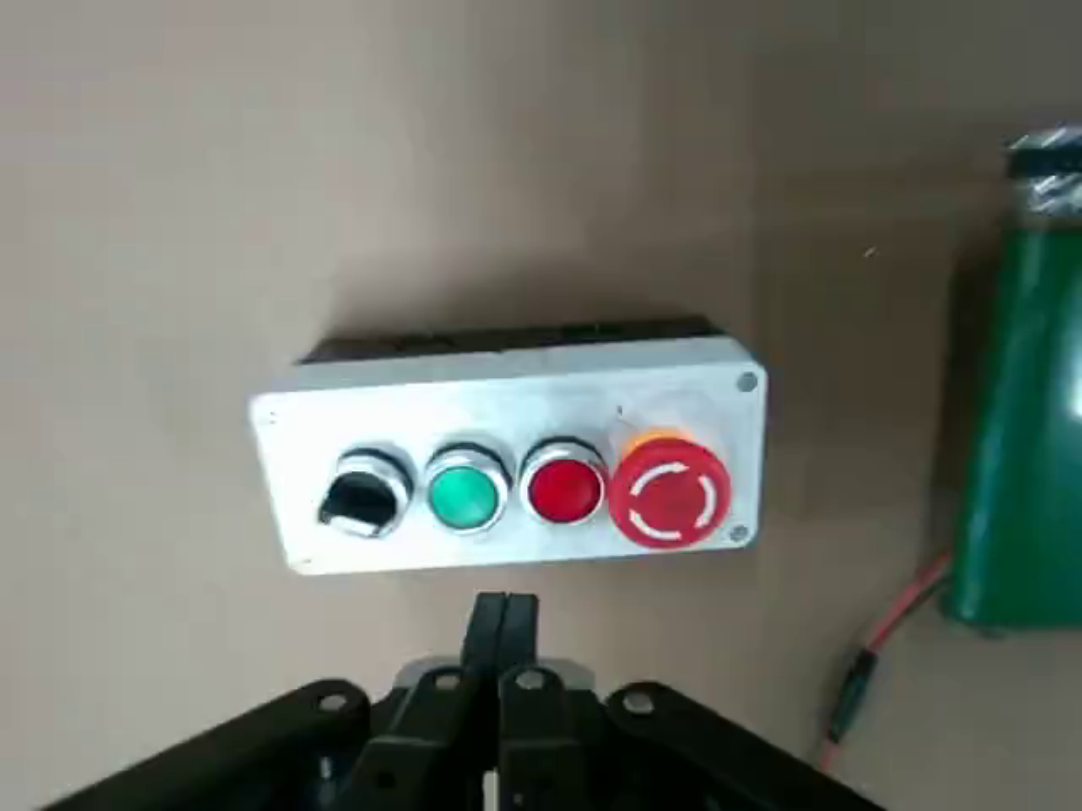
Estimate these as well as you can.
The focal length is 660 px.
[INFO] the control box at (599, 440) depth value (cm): 22.0
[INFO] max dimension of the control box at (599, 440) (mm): 169
